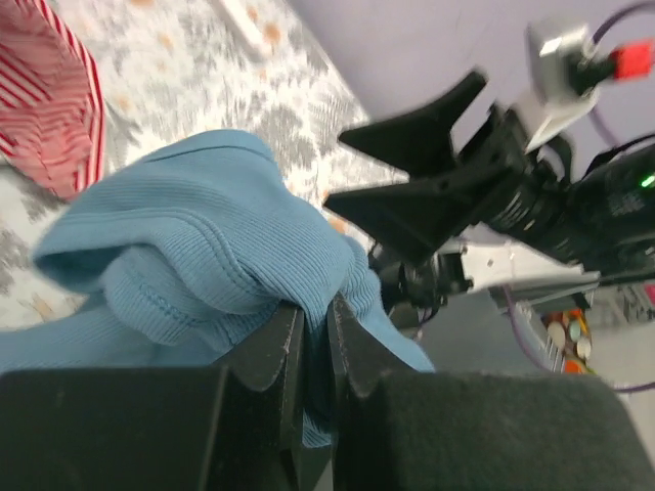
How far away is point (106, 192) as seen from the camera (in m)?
0.140

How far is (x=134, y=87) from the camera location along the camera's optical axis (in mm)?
466

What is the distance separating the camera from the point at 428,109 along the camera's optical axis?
316 mm

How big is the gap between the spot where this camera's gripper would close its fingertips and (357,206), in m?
0.133

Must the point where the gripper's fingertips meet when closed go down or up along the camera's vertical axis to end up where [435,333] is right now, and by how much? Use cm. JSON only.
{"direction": "down", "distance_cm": 12.7}

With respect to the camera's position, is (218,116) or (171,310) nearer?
(171,310)

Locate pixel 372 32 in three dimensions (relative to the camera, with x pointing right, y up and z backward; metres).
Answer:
(0.089, 0.367, -0.673)

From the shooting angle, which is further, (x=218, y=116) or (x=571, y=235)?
(x=218, y=116)

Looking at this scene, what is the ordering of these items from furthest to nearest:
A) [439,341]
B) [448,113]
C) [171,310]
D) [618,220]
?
[439,341] > [448,113] > [618,220] > [171,310]

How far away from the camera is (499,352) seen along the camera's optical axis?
0.794m

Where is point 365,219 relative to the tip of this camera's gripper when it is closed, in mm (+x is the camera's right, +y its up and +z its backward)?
(33, 38, -126)

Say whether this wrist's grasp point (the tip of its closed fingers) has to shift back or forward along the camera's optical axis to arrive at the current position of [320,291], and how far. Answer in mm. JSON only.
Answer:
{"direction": "back", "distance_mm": 27}

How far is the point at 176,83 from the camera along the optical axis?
502 millimetres

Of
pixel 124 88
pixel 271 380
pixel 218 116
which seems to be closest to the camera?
pixel 271 380

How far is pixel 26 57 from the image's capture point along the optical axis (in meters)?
0.326

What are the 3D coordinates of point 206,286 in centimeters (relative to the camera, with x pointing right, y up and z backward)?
(-3.3, -1.1, -11.8)

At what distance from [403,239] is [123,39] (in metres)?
0.427

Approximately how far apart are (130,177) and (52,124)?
311 mm

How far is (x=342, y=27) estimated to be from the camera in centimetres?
69.3

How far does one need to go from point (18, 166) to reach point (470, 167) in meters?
0.378

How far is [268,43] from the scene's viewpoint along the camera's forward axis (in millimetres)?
587

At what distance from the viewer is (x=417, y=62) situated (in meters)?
0.667

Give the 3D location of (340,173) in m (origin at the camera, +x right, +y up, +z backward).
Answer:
(0.033, 0.121, -0.643)

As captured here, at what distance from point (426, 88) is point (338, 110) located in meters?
0.157

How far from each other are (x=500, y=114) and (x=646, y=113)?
41.3cm

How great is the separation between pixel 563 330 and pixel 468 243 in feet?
7.060

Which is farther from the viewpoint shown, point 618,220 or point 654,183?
point 618,220
